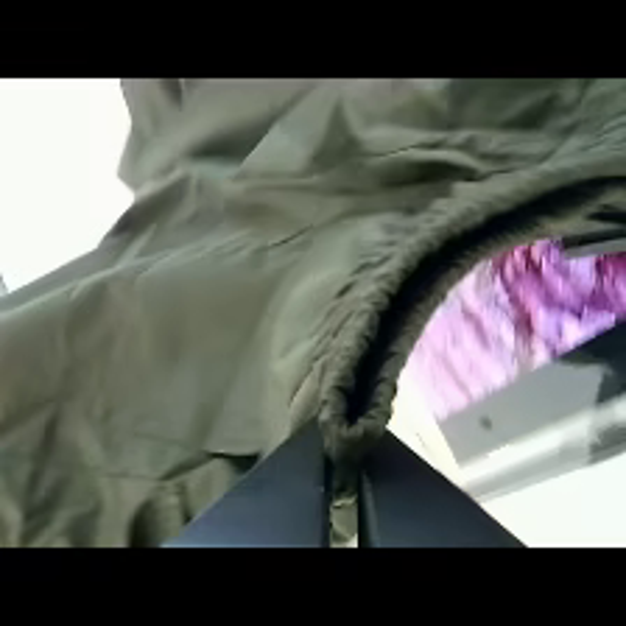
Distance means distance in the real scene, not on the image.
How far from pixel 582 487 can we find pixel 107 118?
507 mm

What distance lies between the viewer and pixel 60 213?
727mm

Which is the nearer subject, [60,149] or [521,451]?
[521,451]

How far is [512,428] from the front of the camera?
0.390 meters

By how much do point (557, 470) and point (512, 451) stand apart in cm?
2.8

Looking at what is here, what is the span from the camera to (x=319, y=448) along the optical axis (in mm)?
133

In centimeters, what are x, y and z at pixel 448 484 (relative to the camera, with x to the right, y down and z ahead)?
(3.2, 2.5, 11.5)

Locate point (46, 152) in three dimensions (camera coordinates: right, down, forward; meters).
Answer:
(-0.251, -0.216, 0.711)

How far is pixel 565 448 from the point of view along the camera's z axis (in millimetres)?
370

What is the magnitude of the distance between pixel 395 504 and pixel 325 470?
1.8cm

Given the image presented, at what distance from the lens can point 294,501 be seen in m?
0.110

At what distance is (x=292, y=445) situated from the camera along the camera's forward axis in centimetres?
13.6

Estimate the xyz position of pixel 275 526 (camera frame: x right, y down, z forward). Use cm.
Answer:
(0.0, 2.9, 10.1)

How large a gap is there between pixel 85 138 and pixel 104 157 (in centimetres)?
3.8

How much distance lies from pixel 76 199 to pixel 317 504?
64.9cm

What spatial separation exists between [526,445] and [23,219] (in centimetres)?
65.7

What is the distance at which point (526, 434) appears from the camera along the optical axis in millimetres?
384

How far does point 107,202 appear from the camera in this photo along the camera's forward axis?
65.0cm

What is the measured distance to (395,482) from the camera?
0.390 feet
